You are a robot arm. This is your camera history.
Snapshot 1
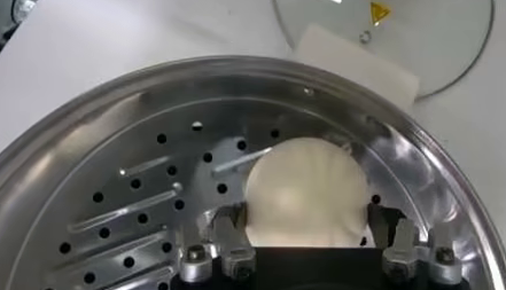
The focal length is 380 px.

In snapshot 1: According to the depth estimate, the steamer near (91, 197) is 25.2cm from the camera.
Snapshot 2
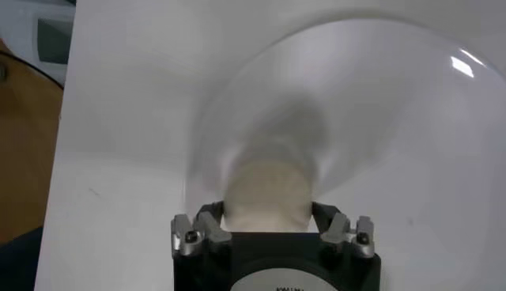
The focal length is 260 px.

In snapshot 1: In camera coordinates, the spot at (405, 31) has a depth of 42.5cm.
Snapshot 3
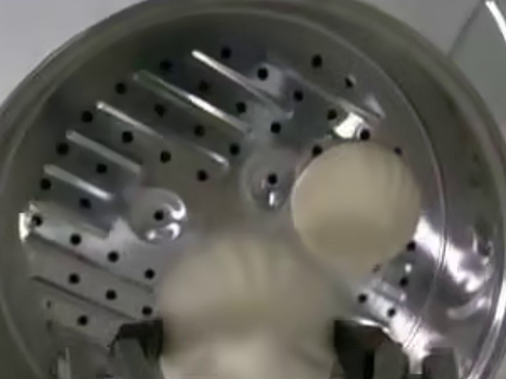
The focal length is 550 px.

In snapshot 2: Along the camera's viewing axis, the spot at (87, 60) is 24.9cm out.
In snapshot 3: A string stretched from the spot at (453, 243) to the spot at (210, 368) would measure 20.2cm.
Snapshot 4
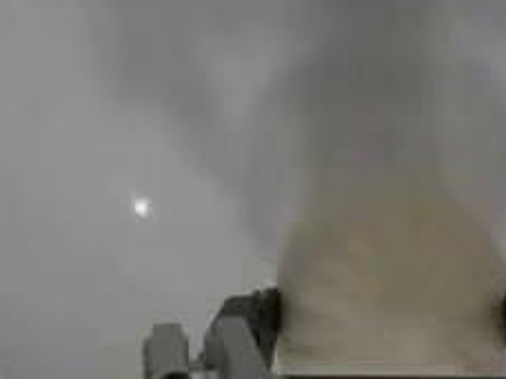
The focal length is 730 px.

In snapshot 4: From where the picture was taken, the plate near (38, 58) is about 25.6cm away.
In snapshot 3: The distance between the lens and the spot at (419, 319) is 36.6cm.
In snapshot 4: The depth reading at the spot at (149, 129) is 26.3cm.
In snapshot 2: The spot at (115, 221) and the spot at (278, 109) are 19.0cm apart.
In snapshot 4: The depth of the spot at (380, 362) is 21.3cm.
